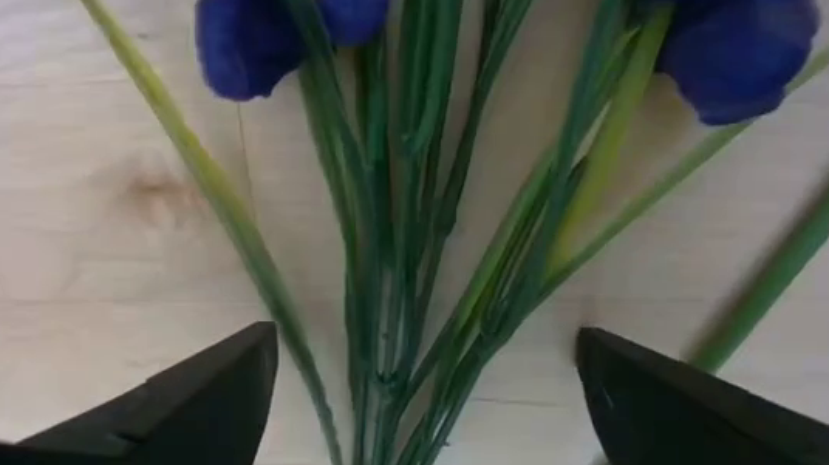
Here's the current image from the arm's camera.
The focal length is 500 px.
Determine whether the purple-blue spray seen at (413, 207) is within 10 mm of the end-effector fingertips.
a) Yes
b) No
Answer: b
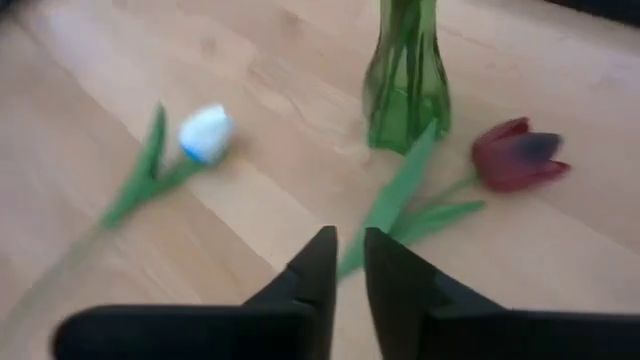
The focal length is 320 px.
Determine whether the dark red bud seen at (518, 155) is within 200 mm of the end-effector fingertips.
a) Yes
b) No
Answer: a
